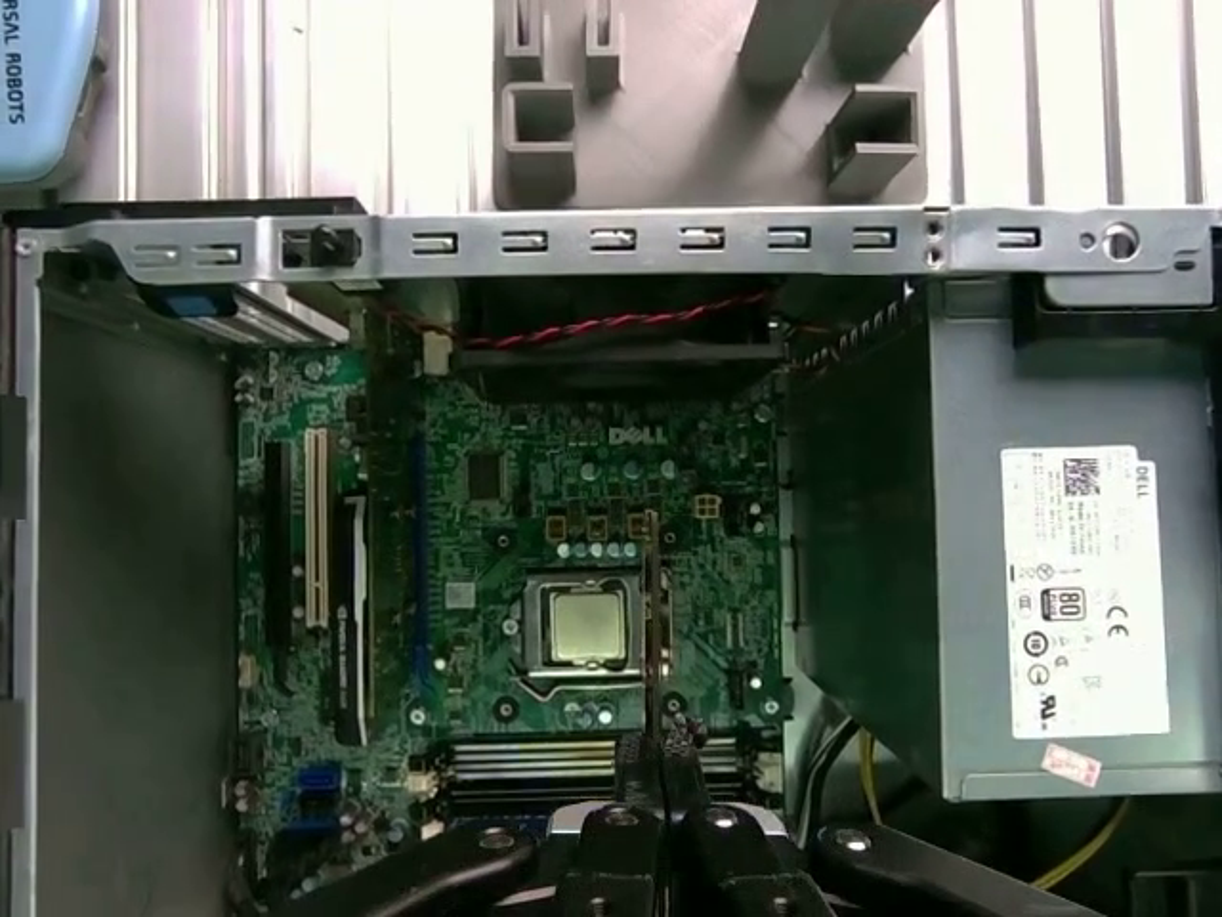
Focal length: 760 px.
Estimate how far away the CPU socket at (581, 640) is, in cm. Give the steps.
True span ≈ 4.8 cm
Edges: (581, 570), (581, 679)
Apparent span = 679 - 570 = 109 px
Depth = focal length * true span / apparent span = 760 * 4.8 / 109 = 33.5 cm
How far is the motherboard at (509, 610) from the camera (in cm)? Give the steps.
True span ≈ 24.3 cm
Edges: (240, 625), (779, 597)
Apparent span = sqrt((779 - 240)^2 + (625 - 597)^2) = 540 px
Depth = focal length * true span / apparent span = 760 * 24.3 / 540 = 34.2 cm
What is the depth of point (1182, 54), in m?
0.369
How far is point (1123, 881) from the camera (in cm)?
20.5
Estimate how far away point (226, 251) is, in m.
0.186
